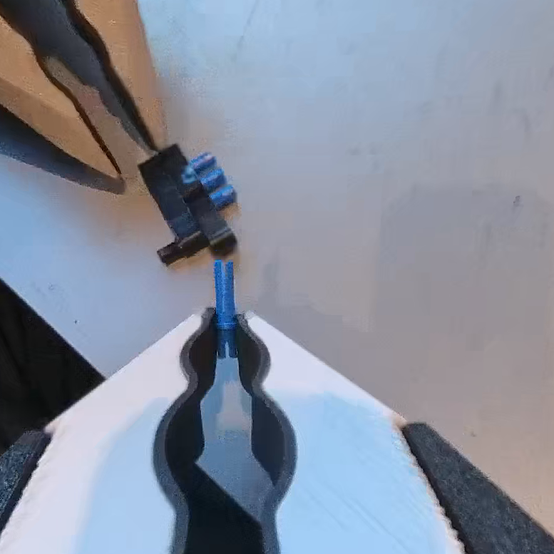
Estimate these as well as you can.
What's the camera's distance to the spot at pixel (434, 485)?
about 3.3 inches
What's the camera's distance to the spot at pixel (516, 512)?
about 3.1 inches
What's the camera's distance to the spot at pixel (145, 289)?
about 7.4 inches
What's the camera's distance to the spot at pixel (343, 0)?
about 8.9 inches
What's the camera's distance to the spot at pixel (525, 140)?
about 7.5 inches
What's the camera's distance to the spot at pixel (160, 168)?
about 8.1 inches
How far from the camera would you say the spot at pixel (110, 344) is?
about 7.1 inches
